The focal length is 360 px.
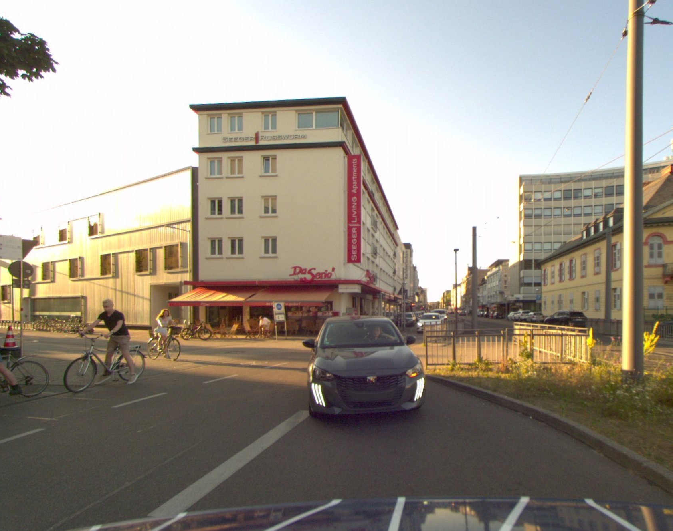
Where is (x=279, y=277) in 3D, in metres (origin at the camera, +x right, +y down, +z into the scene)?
(-3.69, 0.93, 26.41)

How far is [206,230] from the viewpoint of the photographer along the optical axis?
92.6ft

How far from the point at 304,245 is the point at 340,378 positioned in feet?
71.2

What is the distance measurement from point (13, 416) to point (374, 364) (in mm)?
6238

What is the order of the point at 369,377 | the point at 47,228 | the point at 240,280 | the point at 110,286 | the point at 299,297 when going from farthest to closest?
the point at 47,228, the point at 110,286, the point at 240,280, the point at 299,297, the point at 369,377

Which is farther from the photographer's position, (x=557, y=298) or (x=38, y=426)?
(x=557, y=298)

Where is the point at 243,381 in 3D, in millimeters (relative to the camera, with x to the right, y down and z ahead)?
(-2155, 2803, 8972)

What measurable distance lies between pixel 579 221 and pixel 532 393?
70597mm

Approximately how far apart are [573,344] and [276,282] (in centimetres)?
1943

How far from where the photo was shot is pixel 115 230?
35.1 meters

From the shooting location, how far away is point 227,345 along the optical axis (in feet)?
62.7

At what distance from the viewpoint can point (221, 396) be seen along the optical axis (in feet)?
24.9

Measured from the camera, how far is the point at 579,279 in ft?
125

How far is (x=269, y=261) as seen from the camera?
26.8 meters

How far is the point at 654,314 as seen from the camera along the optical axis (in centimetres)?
2404

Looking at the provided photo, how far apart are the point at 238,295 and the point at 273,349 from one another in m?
9.48

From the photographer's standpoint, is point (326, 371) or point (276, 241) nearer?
point (326, 371)

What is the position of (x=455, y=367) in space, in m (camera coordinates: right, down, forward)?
(2.87, 2.44, 8.24)

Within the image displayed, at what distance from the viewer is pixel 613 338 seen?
17.1 m

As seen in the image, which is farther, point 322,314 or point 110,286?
point 110,286

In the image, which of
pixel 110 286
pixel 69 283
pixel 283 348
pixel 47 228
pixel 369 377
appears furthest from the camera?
pixel 47 228

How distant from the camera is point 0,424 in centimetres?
652

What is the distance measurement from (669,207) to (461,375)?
31.7 m
